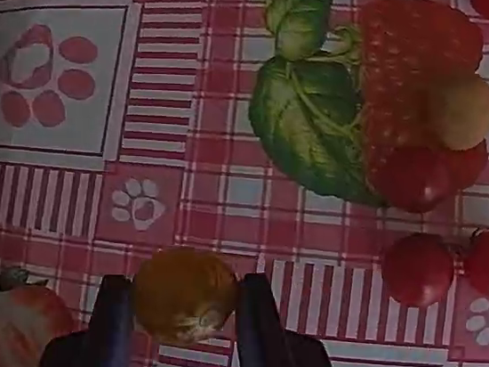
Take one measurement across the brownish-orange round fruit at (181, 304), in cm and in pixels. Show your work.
Real span ≈ 2.1 cm
Opposite edges: (176, 344), (190, 249)
Apparent span = √((190 - 176)² + (344 - 249)²) = 96 px
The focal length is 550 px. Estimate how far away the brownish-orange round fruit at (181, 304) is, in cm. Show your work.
Depth = focal length × real span / apparent span = 550 × 2.1 / 96 = 12.0 cm
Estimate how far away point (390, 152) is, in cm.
17.6
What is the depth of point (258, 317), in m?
0.10
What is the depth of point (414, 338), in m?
0.16
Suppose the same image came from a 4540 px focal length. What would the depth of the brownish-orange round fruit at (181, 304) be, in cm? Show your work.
Depth = focal length × real span / apparent span = 4540 × 2.1 / 96 = 99.3 cm
